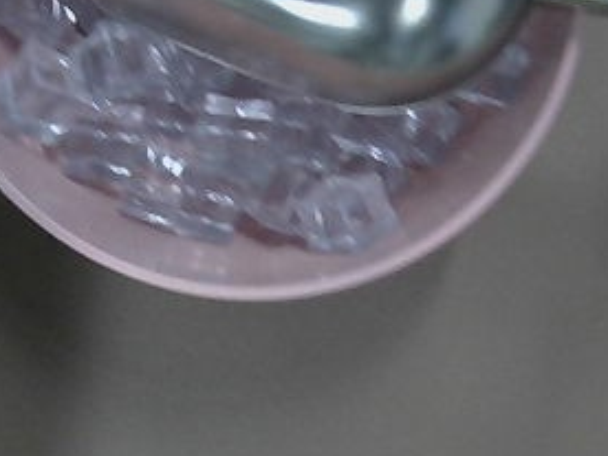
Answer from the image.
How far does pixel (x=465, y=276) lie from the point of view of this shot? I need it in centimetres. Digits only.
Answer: 40.1
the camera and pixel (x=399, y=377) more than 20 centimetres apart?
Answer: yes
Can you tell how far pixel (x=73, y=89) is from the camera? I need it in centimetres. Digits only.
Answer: 33.0
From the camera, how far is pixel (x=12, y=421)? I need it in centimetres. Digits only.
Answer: 38.4
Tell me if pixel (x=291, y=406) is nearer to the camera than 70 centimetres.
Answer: yes
